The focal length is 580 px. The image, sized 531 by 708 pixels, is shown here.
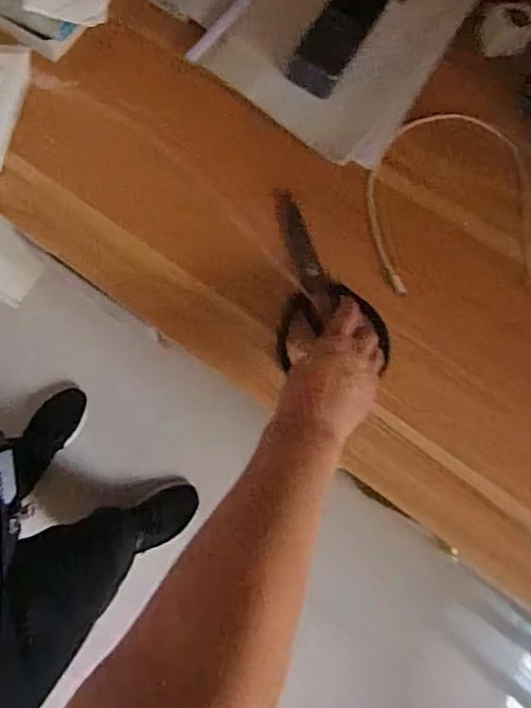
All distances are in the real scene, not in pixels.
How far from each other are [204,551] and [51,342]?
41.56 inches

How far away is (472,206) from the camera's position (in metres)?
0.634

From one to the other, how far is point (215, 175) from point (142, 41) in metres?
0.192

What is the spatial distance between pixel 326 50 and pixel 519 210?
0.262 metres

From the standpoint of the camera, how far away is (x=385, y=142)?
25.07 inches

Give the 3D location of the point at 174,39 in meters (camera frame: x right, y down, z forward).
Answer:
(-0.106, -0.374, 0.619)

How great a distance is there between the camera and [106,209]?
0.604 meters

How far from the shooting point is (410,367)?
625 mm

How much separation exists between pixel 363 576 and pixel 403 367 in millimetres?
1162

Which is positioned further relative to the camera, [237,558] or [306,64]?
[306,64]

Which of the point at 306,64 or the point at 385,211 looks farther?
the point at 385,211

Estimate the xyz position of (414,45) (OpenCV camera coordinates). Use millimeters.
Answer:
(175, -360, 641)

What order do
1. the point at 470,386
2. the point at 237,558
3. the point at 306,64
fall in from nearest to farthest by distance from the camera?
the point at 237,558, the point at 306,64, the point at 470,386

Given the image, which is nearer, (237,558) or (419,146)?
(237,558)

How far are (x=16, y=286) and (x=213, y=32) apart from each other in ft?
2.705

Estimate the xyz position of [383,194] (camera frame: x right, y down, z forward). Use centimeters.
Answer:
(12.6, -17.8, 63.5)

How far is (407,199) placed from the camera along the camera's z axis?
25.02 inches

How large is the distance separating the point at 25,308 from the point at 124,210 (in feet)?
2.667

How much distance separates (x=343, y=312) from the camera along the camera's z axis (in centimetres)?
57.1

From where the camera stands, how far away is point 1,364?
4.236 ft

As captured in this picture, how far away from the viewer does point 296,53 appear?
57.7cm

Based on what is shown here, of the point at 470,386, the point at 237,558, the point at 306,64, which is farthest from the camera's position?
the point at 470,386

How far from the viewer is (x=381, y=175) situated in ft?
2.088
